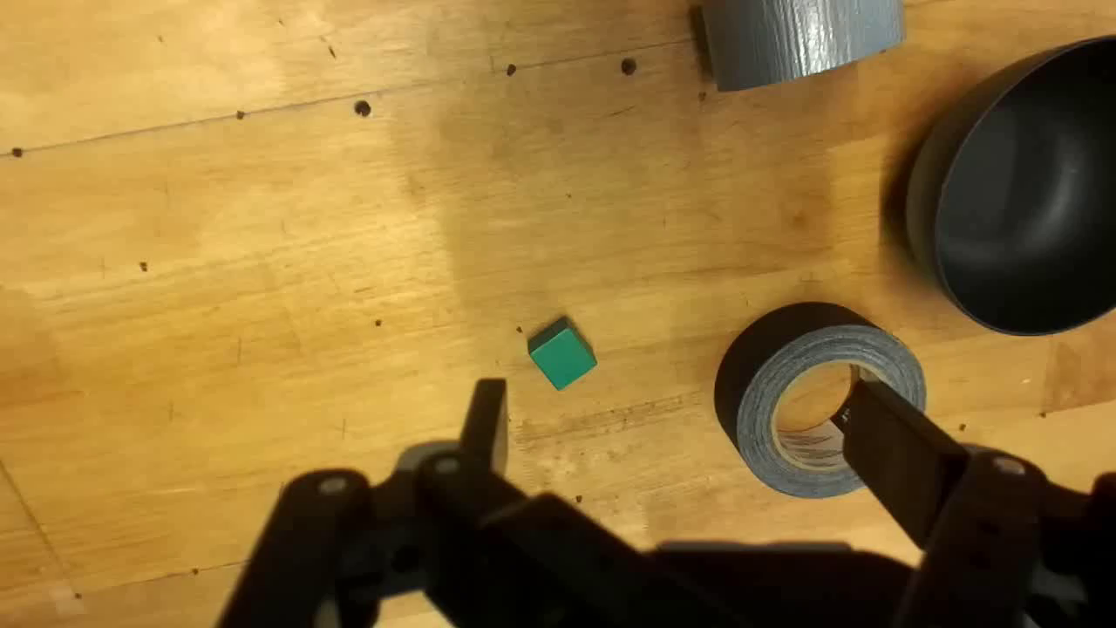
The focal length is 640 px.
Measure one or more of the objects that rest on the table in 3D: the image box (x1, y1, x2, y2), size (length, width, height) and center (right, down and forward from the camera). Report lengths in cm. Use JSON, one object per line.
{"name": "green cube", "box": [528, 317, 596, 390], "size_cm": [3.6, 3.3, 2.6], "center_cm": [0.2, 2.3, 42.4]}

